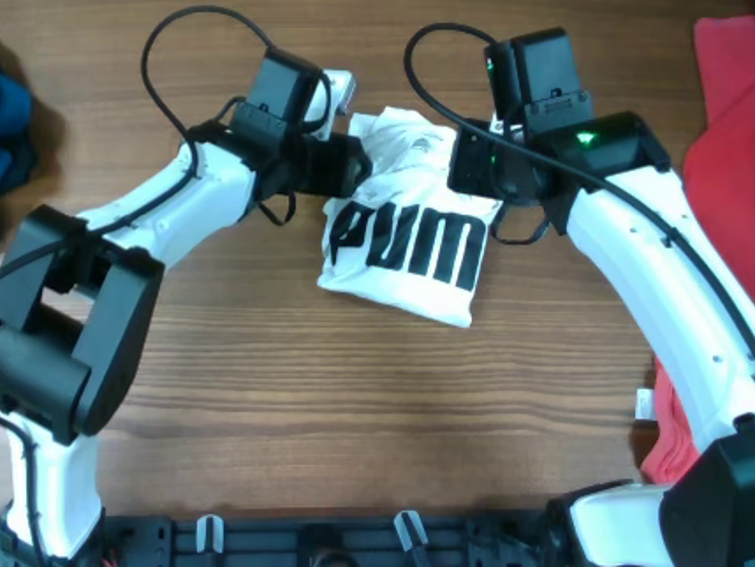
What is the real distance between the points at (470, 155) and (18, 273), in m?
0.409
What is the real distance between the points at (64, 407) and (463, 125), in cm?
42.1
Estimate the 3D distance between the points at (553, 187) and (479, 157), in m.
0.170
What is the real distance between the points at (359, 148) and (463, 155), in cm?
14.6
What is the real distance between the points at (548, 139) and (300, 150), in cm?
28.4
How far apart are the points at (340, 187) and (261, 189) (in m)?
0.151
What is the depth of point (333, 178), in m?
0.813
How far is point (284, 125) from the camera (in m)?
0.711
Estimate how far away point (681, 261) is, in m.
0.478
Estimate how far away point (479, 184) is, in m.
0.720
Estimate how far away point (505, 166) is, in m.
0.644
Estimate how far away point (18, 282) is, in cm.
49.4
